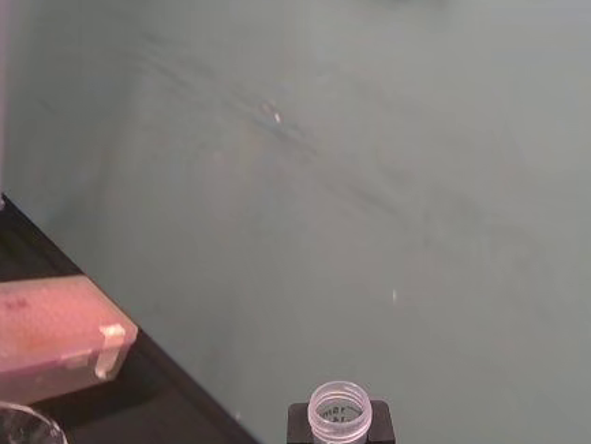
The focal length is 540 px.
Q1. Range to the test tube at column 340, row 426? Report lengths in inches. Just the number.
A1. 5.5

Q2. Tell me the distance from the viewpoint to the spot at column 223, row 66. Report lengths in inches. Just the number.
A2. 35.6

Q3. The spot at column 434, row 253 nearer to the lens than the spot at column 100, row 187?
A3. Yep.

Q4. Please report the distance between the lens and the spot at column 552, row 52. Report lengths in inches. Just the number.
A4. 25.5

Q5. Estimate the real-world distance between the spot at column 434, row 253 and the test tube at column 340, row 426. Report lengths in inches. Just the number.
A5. 24.4

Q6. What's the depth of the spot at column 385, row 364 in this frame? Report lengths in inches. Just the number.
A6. 30.5

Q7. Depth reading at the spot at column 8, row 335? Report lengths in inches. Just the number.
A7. 14.8

